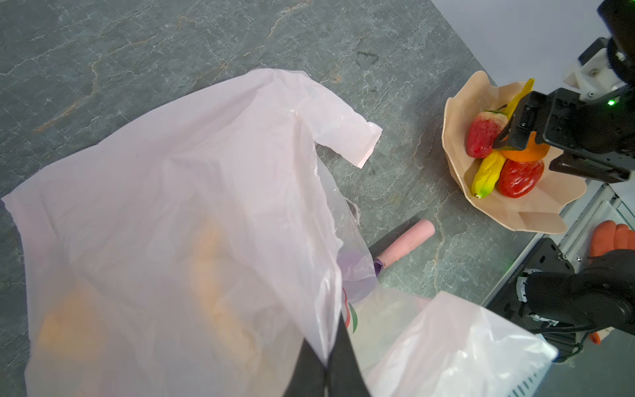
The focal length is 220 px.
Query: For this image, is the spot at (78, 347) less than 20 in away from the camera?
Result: Yes.
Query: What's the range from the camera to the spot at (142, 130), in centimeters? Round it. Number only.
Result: 28
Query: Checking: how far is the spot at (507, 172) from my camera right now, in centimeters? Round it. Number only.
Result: 36
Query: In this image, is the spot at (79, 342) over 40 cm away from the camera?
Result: No.
